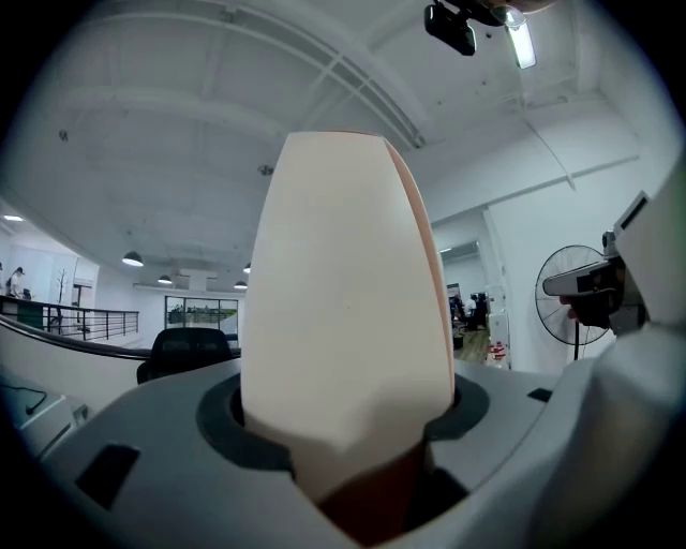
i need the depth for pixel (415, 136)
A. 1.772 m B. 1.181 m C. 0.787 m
A
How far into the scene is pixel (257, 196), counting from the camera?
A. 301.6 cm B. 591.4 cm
A
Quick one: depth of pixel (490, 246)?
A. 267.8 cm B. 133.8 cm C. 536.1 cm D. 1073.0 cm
A
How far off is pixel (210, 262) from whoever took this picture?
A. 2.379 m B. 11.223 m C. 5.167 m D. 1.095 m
C
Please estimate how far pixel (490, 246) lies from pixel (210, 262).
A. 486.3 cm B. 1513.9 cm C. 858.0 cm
C
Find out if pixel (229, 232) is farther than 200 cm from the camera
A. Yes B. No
A
